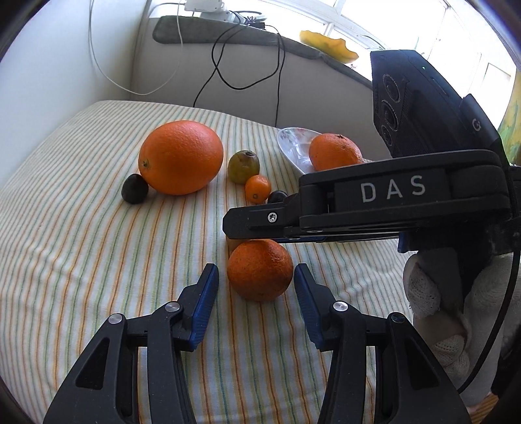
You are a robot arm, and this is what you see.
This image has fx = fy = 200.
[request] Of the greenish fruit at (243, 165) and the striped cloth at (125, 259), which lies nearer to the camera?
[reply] the striped cloth
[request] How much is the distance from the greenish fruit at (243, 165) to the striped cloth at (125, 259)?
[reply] 131 mm
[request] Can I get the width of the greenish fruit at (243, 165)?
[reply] 31 mm
